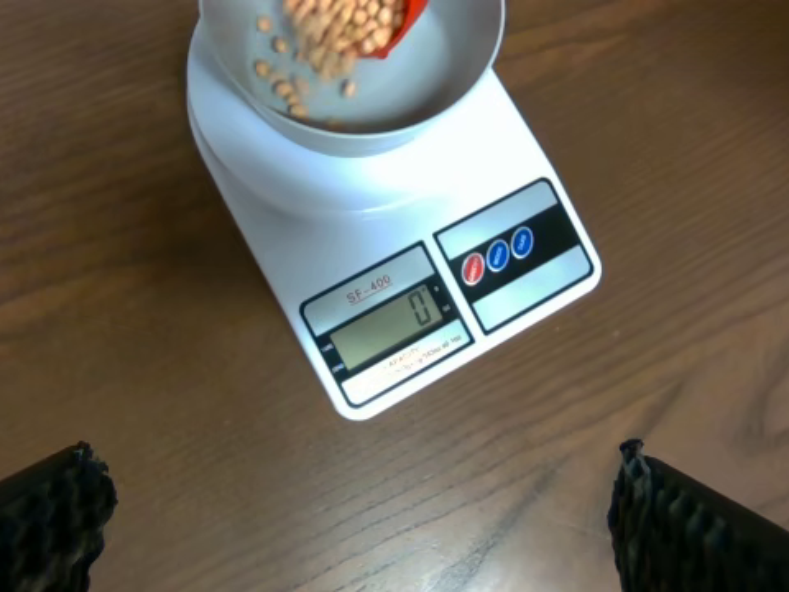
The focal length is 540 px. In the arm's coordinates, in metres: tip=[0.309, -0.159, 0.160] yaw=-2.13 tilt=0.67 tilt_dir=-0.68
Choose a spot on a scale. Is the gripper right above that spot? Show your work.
Scale: at (421, 247)
Spot straight below the gripper: (332, 437)
Gap right in the picture ≈ 0.040 m
Gap up in the picture ≈ 0.089 m
Picture right, in the arm's axes = (cos(yaw), sin(yaw)) = (cos(-2.13), sin(-2.13)) = (-0.531, -0.848)
Picture up, in the arm's axes = (-sin(yaw), cos(yaw)) = (0.848, -0.531)
Move = gap right · picture right + gap up · picture up = 0.040 · (-0.531, -0.848) + 0.089 · (0.848, -0.531) = (0.054, -0.081) m
New position = tip + move = (0.309, -0.159) + (0.054, -0.081) = (0.363, -0.240) m
Distance to move = √(0.054² + (-0.081)²) = 0.097 m
Lined up (within 0.02 m)? 0.097 ≥ 0.02, so no
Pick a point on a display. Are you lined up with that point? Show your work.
Display: at (406, 314)
Spot straight below the gripper: (332, 437)
Gap right in the picture ≈ 0.034 m
Gap up in the picture ≈ 0.058 m
Picture right, in the arm's axes = (cos(yaw), sin(yaw)) = (cos(-2.13), sin(-2.13)) = (-0.531, -0.848)
Picture up, in the arm's axes = (-sin(yaw), cos(yaw)) = (0.848, -0.531)
Move = gap right · picture right + gap up · picture up = 0.034 · (-0.531, -0.848) + 0.058 · (0.848, -0.531) = (0.031, -0.060) m
New position = tip + move = (0.309, -0.159) + (0.031, -0.060) = (0.340, -0.219) m
Distance to move = √(0.031² + (-0.060)²) = 0.068 m
Lined up (within 0.02 m)? 0.068 ≥ 0.02, so no
